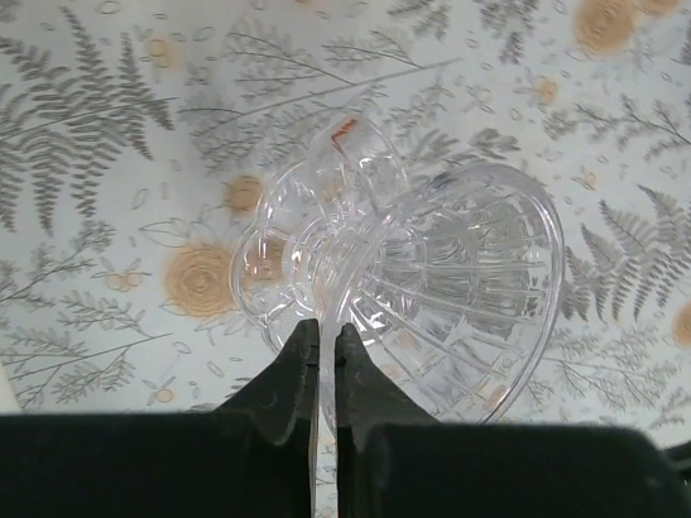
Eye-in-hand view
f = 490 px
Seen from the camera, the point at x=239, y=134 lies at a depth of 0.264 m.
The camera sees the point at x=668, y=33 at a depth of 0.307 m.
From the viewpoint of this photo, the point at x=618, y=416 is 0.389 m away.
